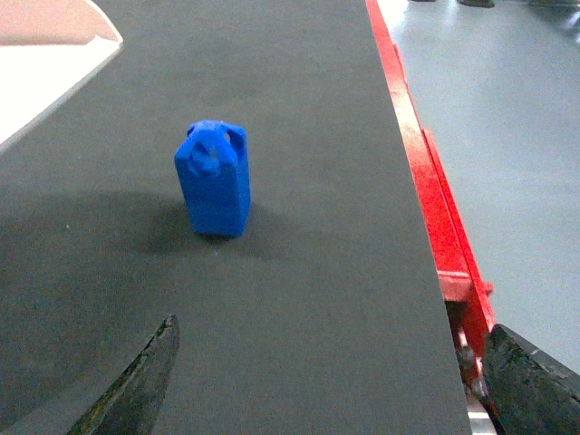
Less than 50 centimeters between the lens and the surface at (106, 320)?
Yes
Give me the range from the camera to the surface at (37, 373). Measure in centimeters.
That's 23.9 centimeters.
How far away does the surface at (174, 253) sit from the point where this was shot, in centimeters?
30.3 centimeters or so.
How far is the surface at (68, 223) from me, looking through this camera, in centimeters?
32.2 centimeters or so.
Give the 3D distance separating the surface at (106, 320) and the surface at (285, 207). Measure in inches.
About 6.8 inches.
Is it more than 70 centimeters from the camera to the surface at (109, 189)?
No
